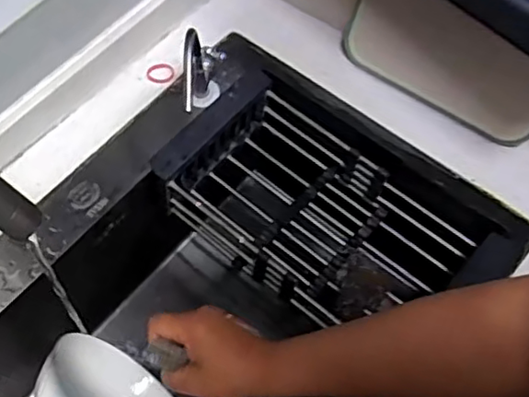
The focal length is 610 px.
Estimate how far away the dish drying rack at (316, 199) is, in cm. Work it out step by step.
Edge pixels: (238, 77), (502, 276)
Actual span ≈ 38.7 cm
Span in pixels = √((502 − 238)² + (276 − 77)²) = 331 px
Depth = focal length × actual span / span in pixels = 610 × 38.7 / 331 = 71.3 cm
